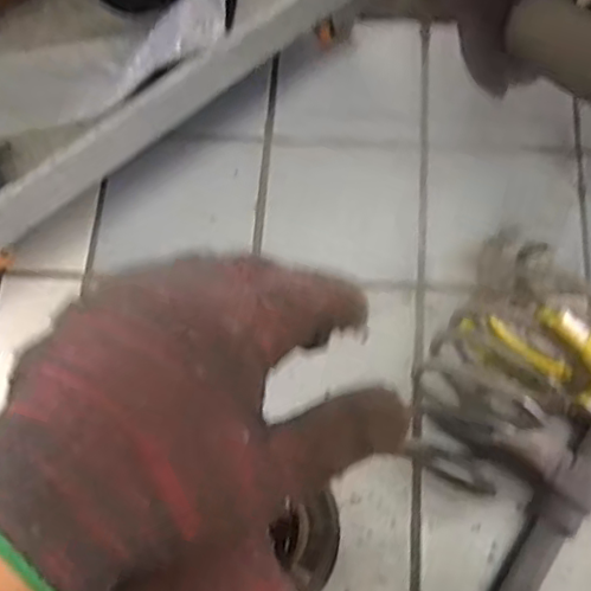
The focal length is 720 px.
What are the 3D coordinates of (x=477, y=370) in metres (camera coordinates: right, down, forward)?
(0.219, 0.090, 0.845)

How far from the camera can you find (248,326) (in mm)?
251

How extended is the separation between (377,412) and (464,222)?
2.353 feet

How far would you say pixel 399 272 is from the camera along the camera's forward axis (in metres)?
0.919

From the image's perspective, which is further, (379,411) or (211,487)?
(379,411)

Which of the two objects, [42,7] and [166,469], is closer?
[166,469]

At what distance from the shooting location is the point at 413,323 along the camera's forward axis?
887mm

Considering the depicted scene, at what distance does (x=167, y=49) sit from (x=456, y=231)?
1.336 feet

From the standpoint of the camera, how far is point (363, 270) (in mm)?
926

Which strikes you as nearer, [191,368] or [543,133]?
[191,368]

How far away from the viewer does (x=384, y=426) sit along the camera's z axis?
0.260 meters

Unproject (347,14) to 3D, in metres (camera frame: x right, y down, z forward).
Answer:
(0.074, -0.376, 1.015)

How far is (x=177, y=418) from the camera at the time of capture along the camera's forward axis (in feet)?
0.776

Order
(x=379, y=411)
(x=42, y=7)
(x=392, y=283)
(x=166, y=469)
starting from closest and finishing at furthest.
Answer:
1. (x=166, y=469)
2. (x=379, y=411)
3. (x=392, y=283)
4. (x=42, y=7)

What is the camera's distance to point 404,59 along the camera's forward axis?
1.061 m

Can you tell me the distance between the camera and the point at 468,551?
0.765m

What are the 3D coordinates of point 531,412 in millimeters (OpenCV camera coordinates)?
(232, 115, 686)

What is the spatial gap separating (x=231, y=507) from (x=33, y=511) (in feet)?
0.200

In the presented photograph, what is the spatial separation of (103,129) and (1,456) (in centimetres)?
66.2

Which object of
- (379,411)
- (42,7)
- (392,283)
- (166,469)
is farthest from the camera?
(42,7)

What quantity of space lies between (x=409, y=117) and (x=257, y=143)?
0.213 meters

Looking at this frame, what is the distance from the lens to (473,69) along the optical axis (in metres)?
0.850
